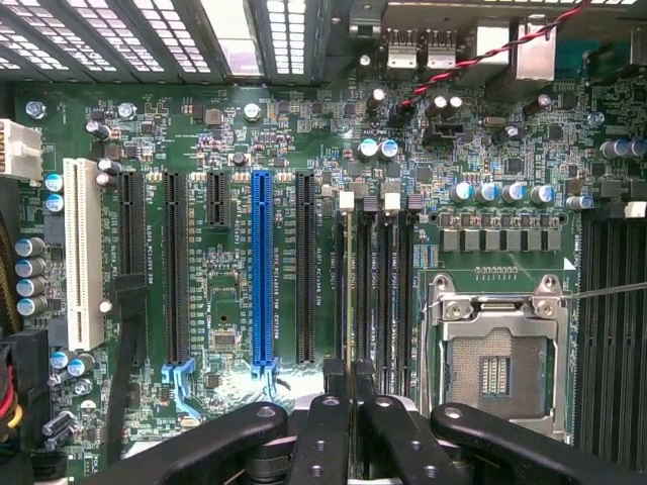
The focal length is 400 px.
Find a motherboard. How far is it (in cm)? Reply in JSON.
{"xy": [239, 236], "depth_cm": 19.2}
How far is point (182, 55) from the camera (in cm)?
15.8
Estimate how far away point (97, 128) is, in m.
0.177
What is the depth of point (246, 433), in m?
0.090
